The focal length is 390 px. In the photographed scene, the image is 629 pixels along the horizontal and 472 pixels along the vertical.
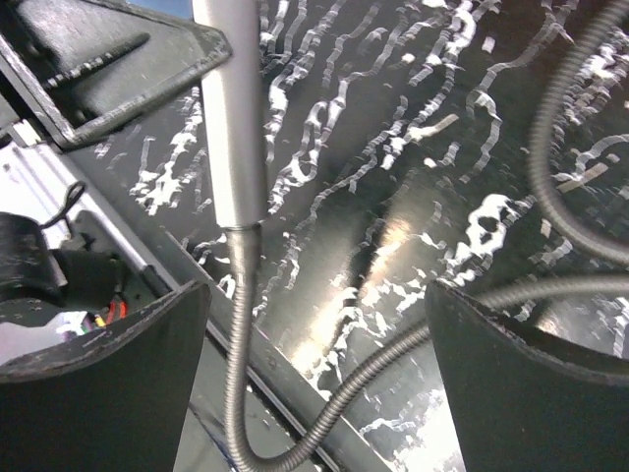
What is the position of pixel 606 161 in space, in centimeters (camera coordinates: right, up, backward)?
(18.2, 5.0, -24.0)

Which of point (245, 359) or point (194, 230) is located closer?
point (245, 359)

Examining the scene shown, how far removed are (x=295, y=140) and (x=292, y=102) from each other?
1.43 inches

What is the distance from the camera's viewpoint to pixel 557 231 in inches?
9.61

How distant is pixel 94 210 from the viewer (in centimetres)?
44.9

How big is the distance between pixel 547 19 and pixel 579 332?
0.213 m

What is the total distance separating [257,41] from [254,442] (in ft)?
0.993

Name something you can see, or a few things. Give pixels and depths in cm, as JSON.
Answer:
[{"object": "hose", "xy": [237, 374], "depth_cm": 23.3}]

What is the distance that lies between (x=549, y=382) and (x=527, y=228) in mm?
214

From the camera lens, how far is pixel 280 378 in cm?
32.4

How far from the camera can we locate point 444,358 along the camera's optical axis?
0.416 feet

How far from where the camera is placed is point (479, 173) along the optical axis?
273 mm

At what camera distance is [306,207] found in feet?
1.087

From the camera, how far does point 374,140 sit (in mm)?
311

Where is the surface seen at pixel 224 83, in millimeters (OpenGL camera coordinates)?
(-45, 75, -182)

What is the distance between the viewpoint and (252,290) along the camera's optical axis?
22.9 centimetres

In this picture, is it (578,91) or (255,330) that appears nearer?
(578,91)

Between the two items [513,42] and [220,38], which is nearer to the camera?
[220,38]
